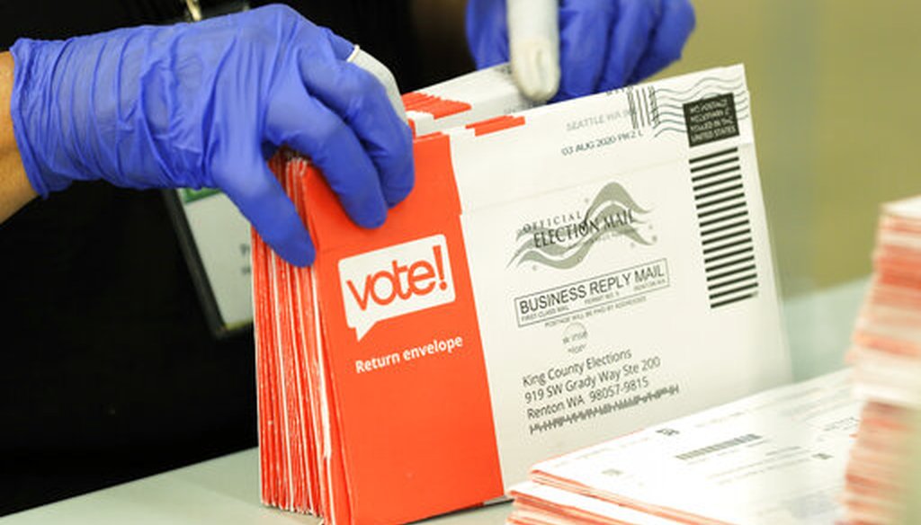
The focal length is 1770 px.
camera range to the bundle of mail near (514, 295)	79.2 cm.
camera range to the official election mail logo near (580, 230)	80.3 cm.
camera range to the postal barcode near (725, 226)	83.7 cm.
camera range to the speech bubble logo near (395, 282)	77.0 cm.
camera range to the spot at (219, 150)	77.1 cm.
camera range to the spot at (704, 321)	83.6 cm.
